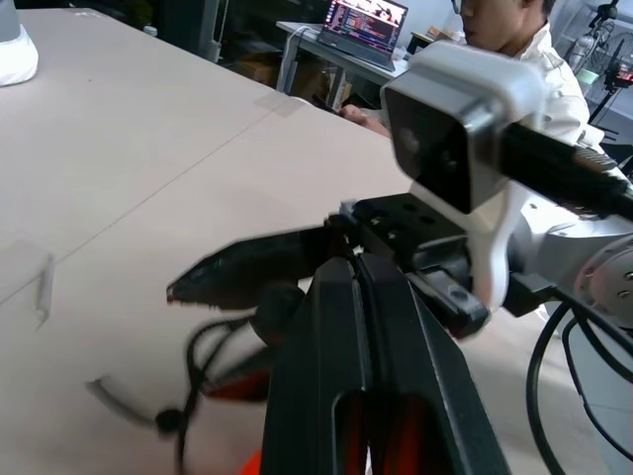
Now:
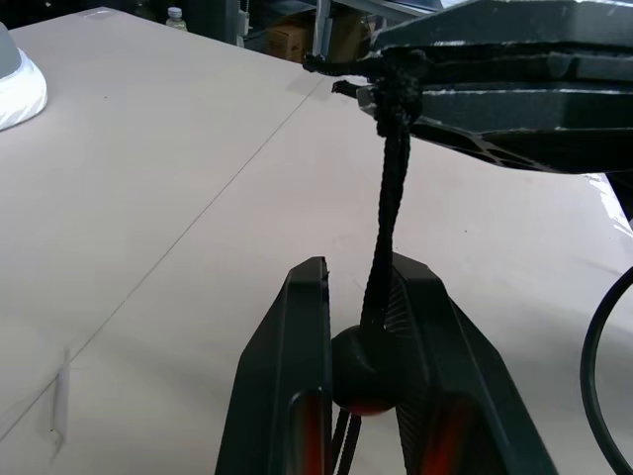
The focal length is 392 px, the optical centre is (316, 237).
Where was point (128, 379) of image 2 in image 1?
[104, 284]
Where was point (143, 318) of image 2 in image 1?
[119, 244]
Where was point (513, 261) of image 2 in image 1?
hidden
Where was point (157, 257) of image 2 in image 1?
[133, 205]
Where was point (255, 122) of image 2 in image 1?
[225, 123]
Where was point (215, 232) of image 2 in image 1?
[184, 195]
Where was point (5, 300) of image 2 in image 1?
out of view
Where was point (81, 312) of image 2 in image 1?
[65, 232]
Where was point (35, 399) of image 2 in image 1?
[22, 285]
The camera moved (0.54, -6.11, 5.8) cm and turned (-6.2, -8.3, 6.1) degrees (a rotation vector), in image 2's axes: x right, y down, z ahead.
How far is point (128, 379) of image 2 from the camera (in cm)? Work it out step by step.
In image 1: (104, 284)
Lens distortion: small
With the camera's turn undone = (104, 284) rotated by (6.2, 8.3, -6.1) degrees = (177, 258)
Parallax in y = 258 - 379 = -121 px
Pixels from centre = 258 - 237 = 21 px
Depth = (focal length × move down - pixels from centre × move ahead) / parallax = (392 × (-6.11) - 21 × 5.8) / (-121) = (-2395.12 - 121.8) / (-121) = -2516.92 / (-121) = 20.8 cm
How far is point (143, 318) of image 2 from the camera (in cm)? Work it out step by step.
In image 1: (119, 244)
Lens distortion: small
With the camera's turn undone = (119, 244) rotated by (6.2, 8.3, -6.1) degrees = (185, 219)
Parallax in y = 219 - 318 = -99 px
Pixels from centre = 219 - 237 = -18 px
Depth = (focal length × move down - pixels from centre × move ahead) / parallax = (392 × (-6.11) - (-18) × 5.8) / (-99) = (-2395.12 - (-104.4)) / (-99) = -2290.72 / (-99) = 23.1 cm
